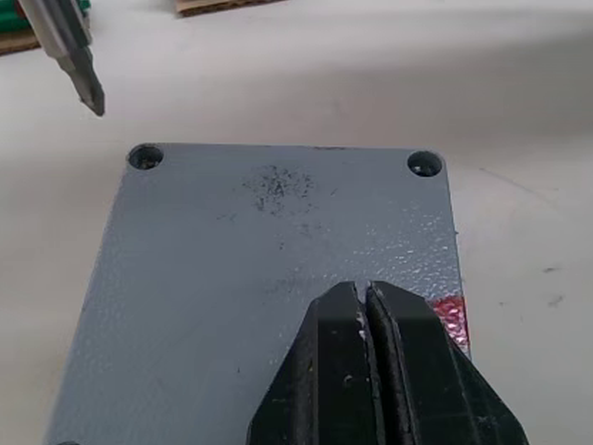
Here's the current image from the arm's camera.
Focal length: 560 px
The lid seen at (x=228, y=284) has a depth from the camera of 106 millimeters.
Measured from the camera, point (x=349, y=237) is 112 millimeters away.
The camera sees point (x=519, y=30) at a depth of 240 millimeters.
Point (x=522, y=26) sits deeper in the scene than point (x=176, y=278), by 135 millimeters.
distance from point (x=519, y=30) to the lid seen at (x=228, y=284) is roughly 195 millimeters
The distance between the lens and point (x=270, y=114) is 209 millimeters.
